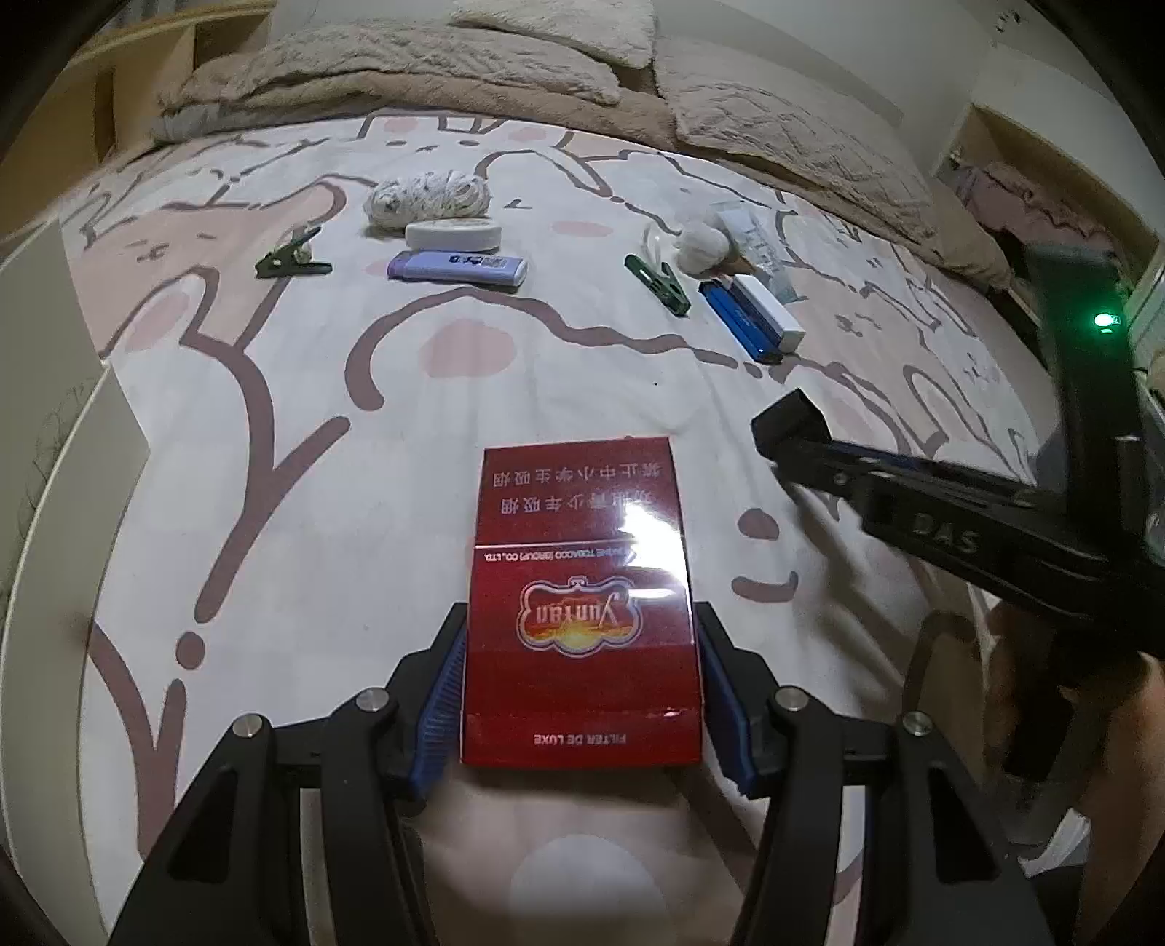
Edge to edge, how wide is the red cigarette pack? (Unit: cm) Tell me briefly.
The real-world width of the red cigarette pack is close to 5.4 cm.
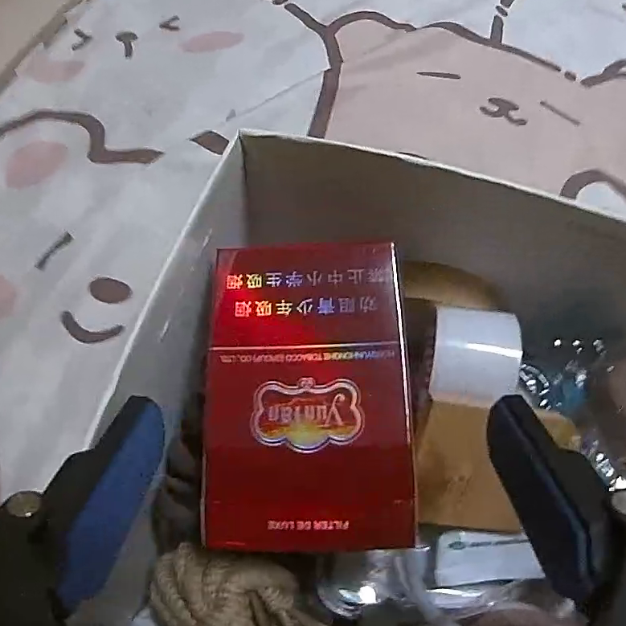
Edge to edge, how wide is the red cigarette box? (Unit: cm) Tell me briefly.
The real-world width of the red cigarette box is close to 5.5 cm.
